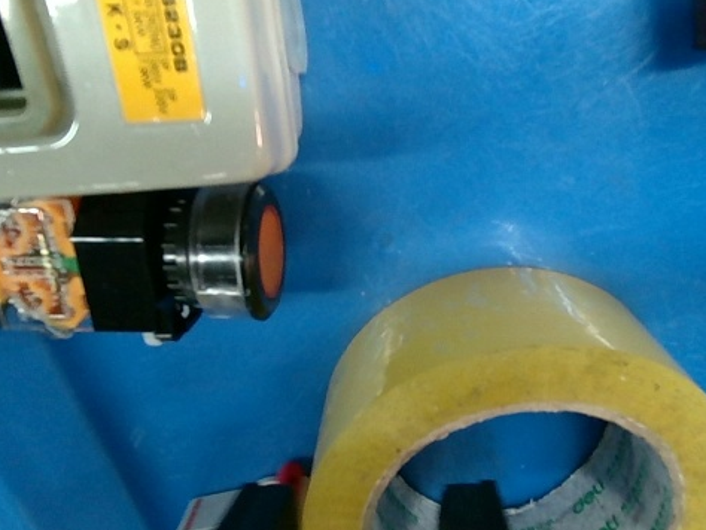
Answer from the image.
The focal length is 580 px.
Input: Tell me the distance between the surface at (x=483, y=320) and the orange-capped push button at (x=192, y=258).
Output: Around 70 mm.
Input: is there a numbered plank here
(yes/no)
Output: No.
Input: Does this frame include the tape? (yes/no)
Output: Yes.
